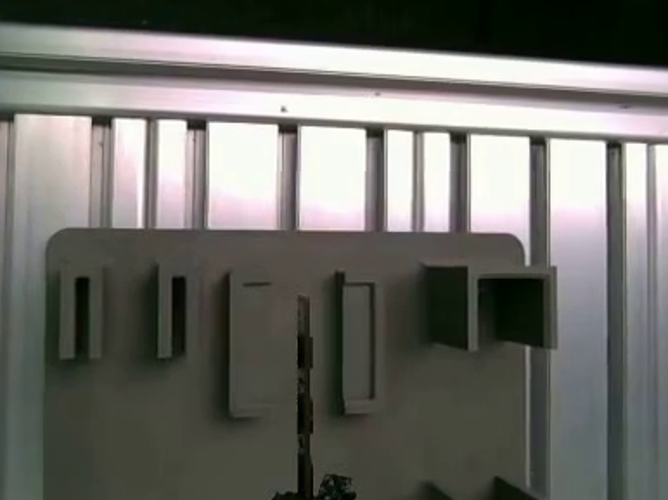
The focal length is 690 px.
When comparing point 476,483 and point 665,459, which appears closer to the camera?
point 476,483

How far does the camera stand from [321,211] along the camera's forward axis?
29.9 cm

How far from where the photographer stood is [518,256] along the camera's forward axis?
0.319 metres

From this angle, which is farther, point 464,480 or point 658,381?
point 658,381

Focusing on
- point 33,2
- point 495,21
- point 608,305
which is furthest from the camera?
point 495,21

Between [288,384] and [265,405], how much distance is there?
1.4cm

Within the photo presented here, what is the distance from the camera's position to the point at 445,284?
0.946ft

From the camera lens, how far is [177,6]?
3.494ft

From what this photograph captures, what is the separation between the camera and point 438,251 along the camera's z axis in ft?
1.009

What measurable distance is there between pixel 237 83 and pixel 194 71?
0.019 metres

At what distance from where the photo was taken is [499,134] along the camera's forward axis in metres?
0.323

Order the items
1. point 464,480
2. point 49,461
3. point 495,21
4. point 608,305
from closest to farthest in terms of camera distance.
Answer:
point 49,461, point 464,480, point 608,305, point 495,21

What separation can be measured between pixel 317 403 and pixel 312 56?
0.492 feet

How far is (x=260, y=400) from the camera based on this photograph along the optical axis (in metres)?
0.277

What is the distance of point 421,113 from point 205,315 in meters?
0.132

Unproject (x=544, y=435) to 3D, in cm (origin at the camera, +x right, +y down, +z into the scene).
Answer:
(9.6, 8.5, 32.6)

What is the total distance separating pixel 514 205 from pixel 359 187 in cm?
7.5

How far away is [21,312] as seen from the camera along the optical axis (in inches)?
10.43

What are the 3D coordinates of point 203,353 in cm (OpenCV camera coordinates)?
(-5.4, 4.3, 27.9)

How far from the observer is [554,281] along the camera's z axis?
0.279 m

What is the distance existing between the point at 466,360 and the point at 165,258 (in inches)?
5.47

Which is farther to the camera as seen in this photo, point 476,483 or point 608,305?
point 608,305

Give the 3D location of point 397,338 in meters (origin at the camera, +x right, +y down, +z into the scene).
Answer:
(0.027, 0.038, 0.302)
